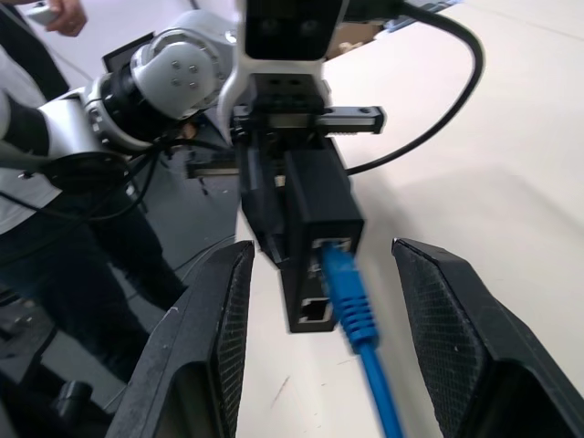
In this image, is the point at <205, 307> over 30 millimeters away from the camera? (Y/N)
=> Y
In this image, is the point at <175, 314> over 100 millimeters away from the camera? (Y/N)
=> N
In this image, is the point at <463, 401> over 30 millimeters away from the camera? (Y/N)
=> Y
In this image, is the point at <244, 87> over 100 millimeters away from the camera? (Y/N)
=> Y
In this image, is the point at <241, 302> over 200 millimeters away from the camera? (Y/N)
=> N
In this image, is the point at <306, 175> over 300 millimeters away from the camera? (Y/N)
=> N
